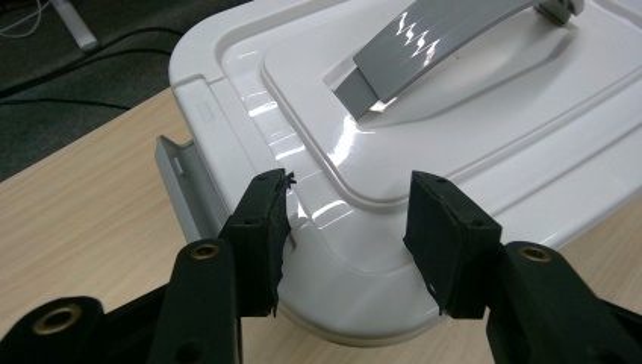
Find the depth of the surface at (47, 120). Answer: It's roughly 1.154 metres from the lens.
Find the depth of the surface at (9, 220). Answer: It's roughly 0.260 metres from the lens.
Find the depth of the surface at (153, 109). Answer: It's roughly 0.319 metres from the lens.
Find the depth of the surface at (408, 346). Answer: It's roughly 0.209 metres from the lens.
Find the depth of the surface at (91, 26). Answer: It's roughly 1.426 metres from the lens.
